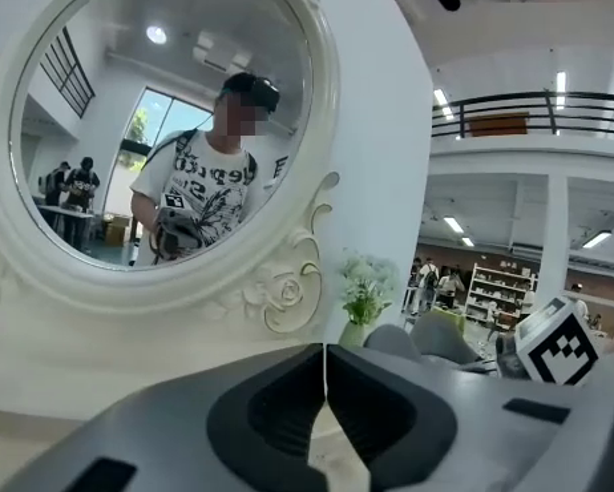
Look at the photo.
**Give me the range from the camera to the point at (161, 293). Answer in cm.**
21.6 cm

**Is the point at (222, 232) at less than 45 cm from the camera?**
Yes

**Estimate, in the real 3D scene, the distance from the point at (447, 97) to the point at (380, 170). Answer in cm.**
466.7 cm

